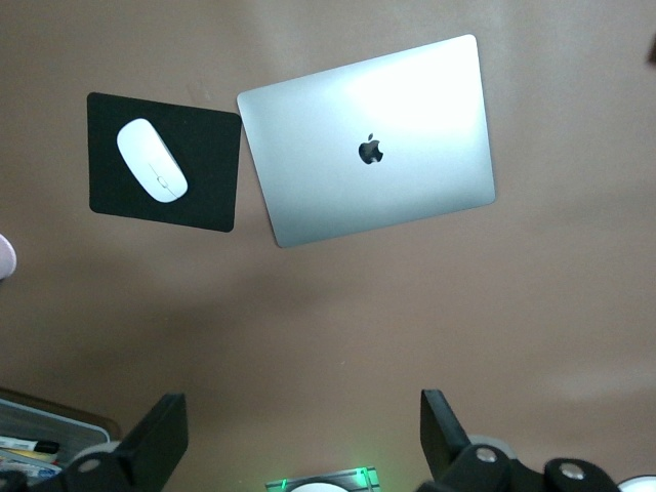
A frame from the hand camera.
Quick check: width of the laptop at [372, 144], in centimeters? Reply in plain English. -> In reality, the laptop at [372, 144] is 21.0 cm wide.
